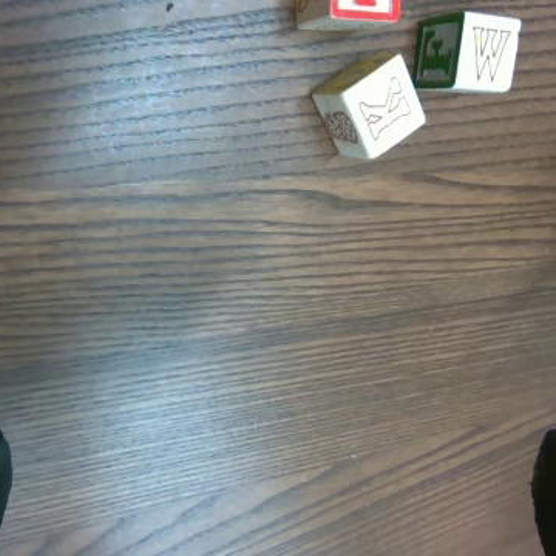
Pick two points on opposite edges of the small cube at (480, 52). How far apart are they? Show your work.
Real size ≈ 4.1 cm
Opposite edges: (417, 48), (516, 55)
Size in pixels = √((516 - 417)² + (55 - 48)²) = 99 px
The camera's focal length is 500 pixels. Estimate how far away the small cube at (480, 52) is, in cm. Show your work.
Depth = focal length · real size / size in pixels = 500 · 4.1 / 99 = 20.7 cm
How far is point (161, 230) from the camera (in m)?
0.211
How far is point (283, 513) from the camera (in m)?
0.286
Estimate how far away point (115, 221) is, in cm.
20.3
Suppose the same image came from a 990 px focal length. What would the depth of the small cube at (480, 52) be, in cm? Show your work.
Depth = focal length · real size / size in pixels = 990 · 4.1 / 99 = 41.0 cm
